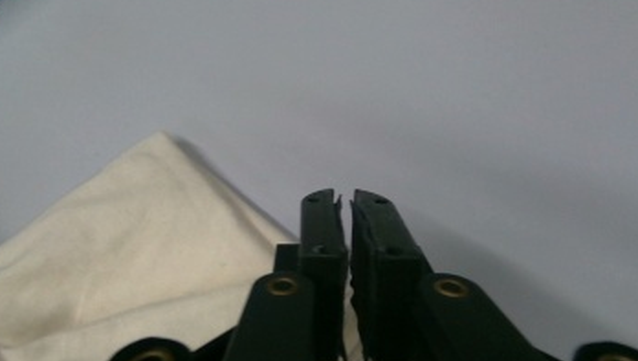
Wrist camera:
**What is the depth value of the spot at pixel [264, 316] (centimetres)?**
5.9

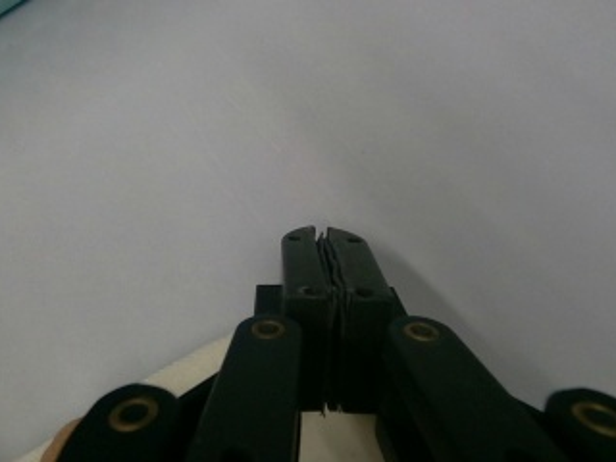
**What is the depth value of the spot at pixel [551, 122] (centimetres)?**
12.6

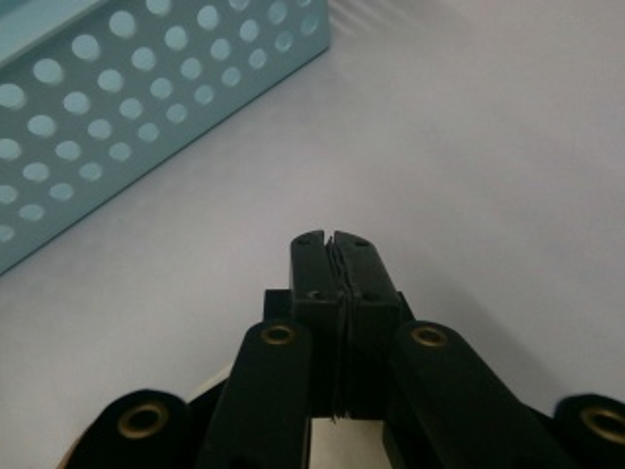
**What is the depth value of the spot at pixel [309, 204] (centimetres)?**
18.5

